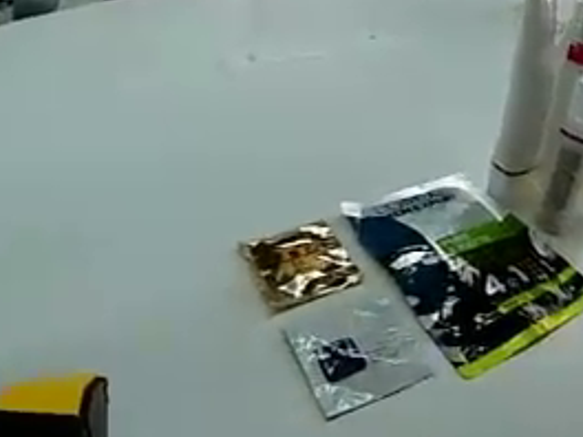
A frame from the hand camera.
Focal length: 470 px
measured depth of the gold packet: 29.7 cm
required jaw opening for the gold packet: 6.4 cm
